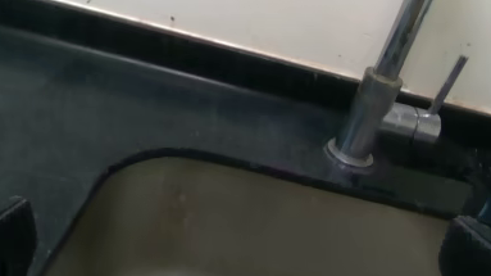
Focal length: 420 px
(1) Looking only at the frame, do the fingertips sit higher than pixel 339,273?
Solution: yes
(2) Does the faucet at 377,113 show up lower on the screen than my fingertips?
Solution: no
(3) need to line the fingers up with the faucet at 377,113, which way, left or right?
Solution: right
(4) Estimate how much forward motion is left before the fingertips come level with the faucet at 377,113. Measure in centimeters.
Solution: 25.5cm
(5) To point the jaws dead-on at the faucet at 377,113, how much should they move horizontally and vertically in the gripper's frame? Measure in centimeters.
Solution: right by 12.3cm / down by 13.3cm
